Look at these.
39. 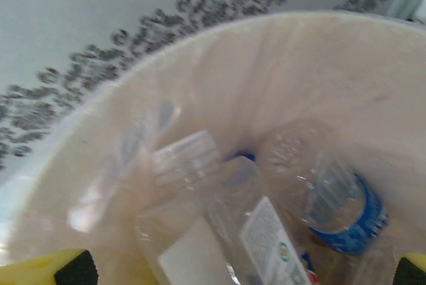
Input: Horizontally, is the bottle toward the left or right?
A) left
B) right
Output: B)
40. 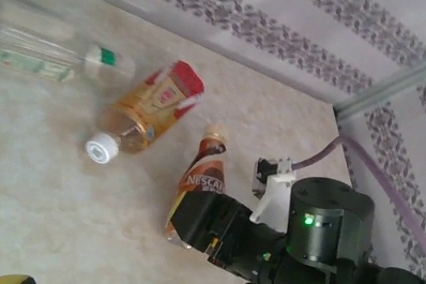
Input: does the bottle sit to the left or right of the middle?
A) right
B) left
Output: B)
